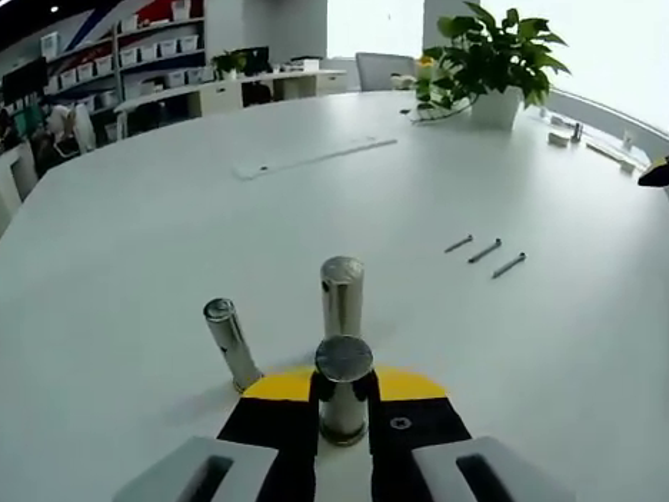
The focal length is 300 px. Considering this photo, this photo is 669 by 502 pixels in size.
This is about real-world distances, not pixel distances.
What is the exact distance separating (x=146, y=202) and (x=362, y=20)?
3.757 meters

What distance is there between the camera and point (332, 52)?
11.492ft

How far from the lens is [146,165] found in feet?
1.519

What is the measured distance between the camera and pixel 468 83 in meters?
0.621

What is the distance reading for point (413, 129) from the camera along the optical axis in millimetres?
601

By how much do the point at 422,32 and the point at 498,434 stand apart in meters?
3.160

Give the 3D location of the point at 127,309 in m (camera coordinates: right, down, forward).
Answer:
(-0.160, 0.047, 0.192)

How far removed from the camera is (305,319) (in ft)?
0.635

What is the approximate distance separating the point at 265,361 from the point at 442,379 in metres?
0.103

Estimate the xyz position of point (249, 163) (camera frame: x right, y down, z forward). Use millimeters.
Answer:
(-128, -130, 429)

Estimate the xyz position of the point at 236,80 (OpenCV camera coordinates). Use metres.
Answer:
(-0.893, -1.525, 2.320)

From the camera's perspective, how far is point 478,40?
59.9 cm

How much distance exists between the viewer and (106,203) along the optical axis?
341 millimetres

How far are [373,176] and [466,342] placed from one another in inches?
10.32

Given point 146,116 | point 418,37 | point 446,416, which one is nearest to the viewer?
point 446,416

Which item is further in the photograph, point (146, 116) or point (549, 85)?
point (146, 116)

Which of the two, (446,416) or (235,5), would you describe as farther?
(235,5)

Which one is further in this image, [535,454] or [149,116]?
[149,116]

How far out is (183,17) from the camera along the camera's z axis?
3315mm

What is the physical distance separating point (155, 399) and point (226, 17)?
5.686 meters

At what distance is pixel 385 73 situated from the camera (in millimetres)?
1472

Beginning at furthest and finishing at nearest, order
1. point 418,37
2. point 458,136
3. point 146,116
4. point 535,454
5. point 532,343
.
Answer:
point 146,116, point 418,37, point 458,136, point 532,343, point 535,454

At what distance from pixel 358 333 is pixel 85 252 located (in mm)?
302
